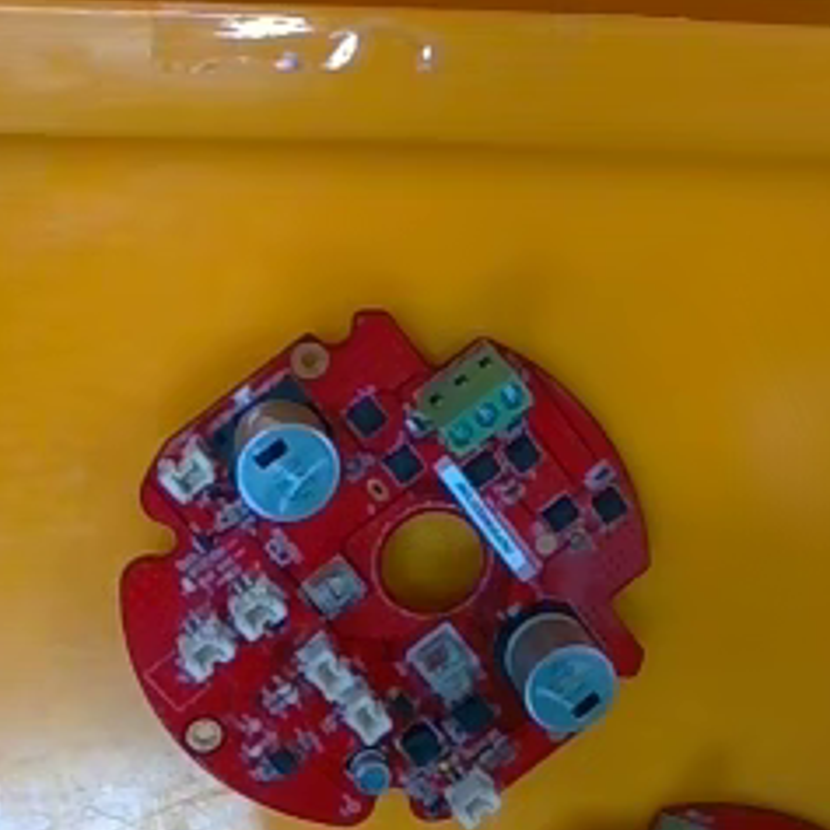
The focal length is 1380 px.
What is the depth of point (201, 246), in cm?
22.5
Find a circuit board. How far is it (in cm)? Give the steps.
Pixel: (278, 635)
Edges: (190, 748), (580, 407)
Apparent size = √((580 - 190)² + (748 - 407)²) = 518 px
True size ≈ 9.0 cm
Distance = focal length · true size / apparent size = 1380 · 9.0 / 518 = 24.0 cm
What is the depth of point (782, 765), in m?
0.268
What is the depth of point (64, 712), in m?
0.255
